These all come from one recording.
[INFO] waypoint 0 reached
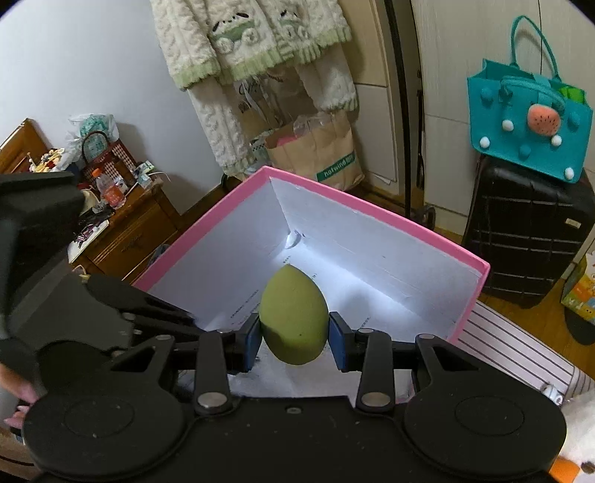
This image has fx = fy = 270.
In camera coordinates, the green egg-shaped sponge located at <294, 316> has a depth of 0.126 m.
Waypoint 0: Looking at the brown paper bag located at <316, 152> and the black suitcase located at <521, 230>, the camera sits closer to the black suitcase.
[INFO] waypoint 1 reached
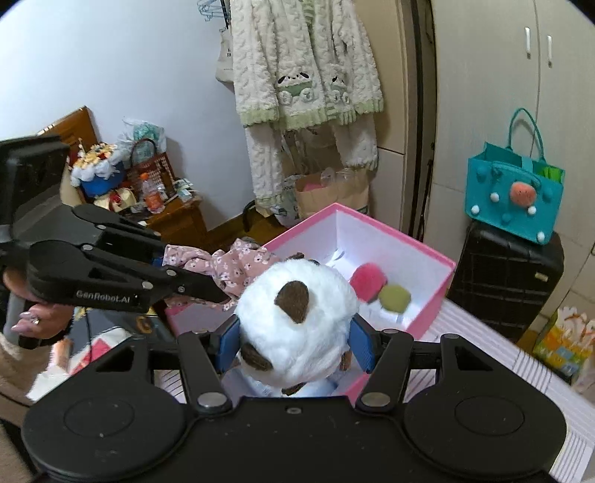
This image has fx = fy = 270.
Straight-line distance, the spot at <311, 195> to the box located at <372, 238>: 0.749 m.
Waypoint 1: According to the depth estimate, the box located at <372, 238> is 0.389 m from the camera.
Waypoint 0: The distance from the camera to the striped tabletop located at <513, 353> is 0.182 m.
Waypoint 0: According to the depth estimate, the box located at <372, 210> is 0.184 m from the camera.
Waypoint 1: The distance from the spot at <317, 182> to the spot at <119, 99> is 1.038 m.
